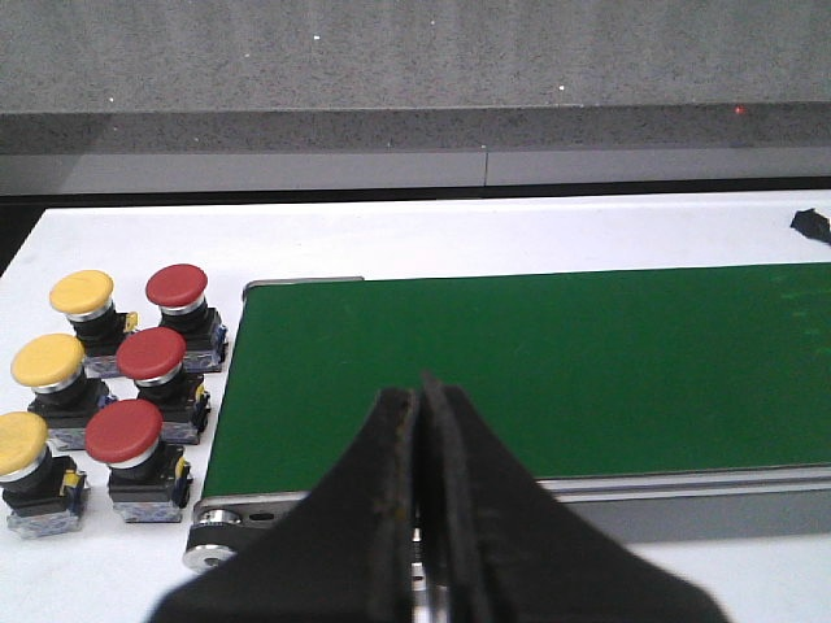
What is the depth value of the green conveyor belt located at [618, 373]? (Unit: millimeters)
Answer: The camera is 359 millimeters from the green conveyor belt located at [618, 373].
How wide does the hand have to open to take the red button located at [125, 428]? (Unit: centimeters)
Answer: Around 3.7 centimeters, I'd say.
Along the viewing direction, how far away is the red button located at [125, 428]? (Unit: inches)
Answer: The red button located at [125, 428] sits about 13.0 inches away.
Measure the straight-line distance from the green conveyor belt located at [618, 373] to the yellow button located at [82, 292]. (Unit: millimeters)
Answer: Around 334 millimeters.
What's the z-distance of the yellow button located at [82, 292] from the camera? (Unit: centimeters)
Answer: Around 41.0 centimeters.
